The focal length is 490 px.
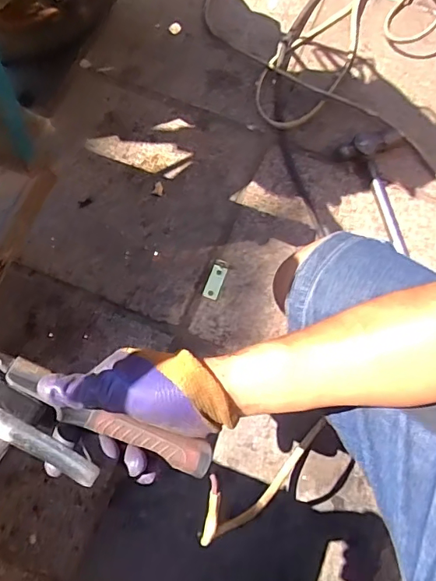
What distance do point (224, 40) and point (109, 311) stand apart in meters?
0.591

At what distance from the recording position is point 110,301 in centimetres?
83.5

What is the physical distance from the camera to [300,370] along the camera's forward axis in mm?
406

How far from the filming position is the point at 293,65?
0.971 meters

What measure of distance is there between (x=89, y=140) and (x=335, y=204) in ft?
1.568

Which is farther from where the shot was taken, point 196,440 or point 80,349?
point 80,349

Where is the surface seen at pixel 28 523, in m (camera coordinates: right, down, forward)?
(-0.287, 0.353, 0.745)

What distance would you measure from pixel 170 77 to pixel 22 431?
81.8 centimetres

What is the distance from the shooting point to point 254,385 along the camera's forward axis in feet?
1.317

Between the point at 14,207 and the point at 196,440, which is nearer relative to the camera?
the point at 196,440

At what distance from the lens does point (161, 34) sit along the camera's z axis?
100.1 centimetres

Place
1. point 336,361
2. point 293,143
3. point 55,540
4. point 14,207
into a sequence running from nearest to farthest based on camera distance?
point 336,361 < point 14,207 < point 55,540 < point 293,143

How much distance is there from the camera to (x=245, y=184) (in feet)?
2.962

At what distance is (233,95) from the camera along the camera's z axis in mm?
945

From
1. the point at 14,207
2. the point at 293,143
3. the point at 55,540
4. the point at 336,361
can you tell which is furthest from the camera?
the point at 293,143

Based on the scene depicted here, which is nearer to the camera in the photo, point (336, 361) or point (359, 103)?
point (336, 361)

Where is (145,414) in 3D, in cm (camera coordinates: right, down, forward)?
(-5.6, 9.6, 38.1)

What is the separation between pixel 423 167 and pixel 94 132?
0.624 meters

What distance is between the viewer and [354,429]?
493 millimetres

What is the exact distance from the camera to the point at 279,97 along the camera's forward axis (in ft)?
3.118

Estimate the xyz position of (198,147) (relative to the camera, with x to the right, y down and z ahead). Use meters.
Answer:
(-0.038, -0.271, 0.922)

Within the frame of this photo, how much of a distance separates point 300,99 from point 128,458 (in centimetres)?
77.3

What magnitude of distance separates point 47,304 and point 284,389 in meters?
0.555
